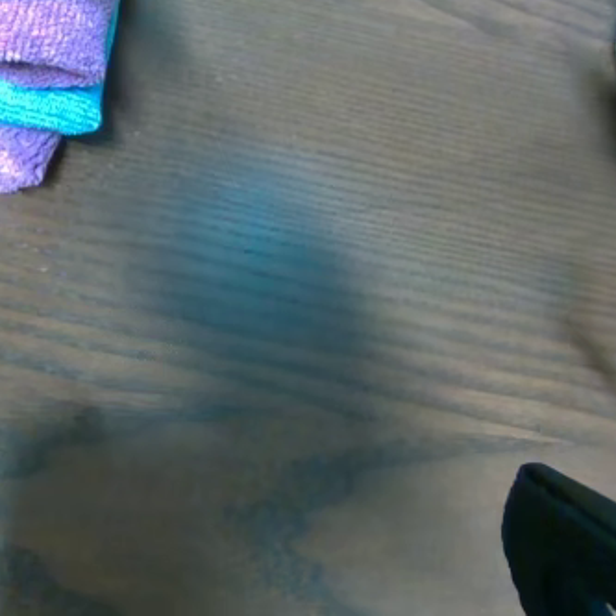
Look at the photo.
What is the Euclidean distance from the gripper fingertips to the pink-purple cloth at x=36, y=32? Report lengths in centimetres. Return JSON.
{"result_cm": 11.6}
